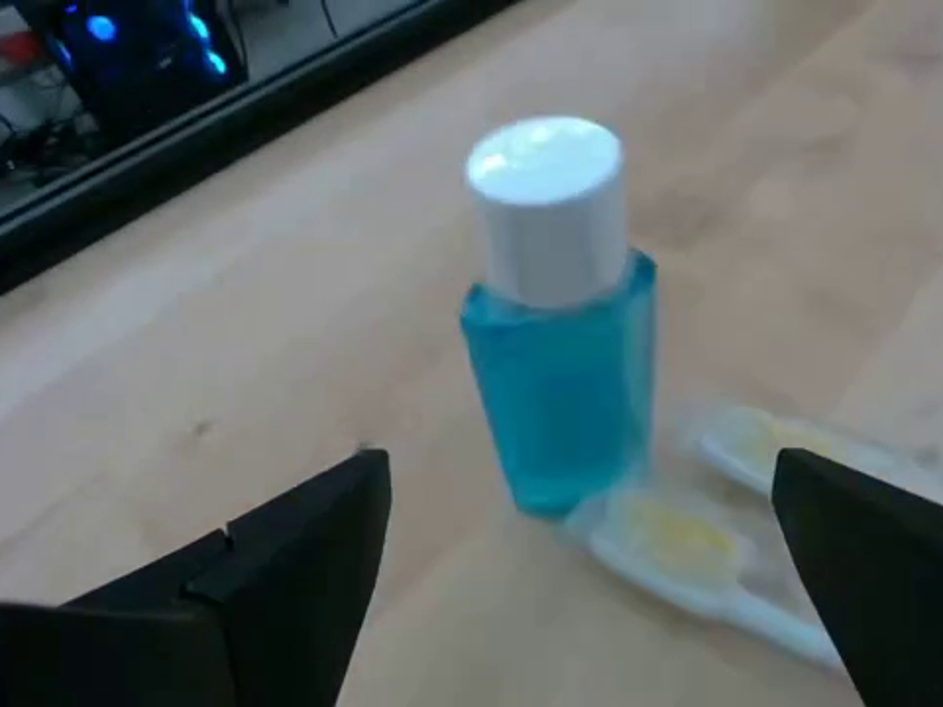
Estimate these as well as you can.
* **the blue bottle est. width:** 3.2 centimeters
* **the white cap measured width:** 2.0 centimeters
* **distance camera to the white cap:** 8.8 centimeters
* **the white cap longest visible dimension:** 2.8 centimeters
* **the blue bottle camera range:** 9.6 centimeters
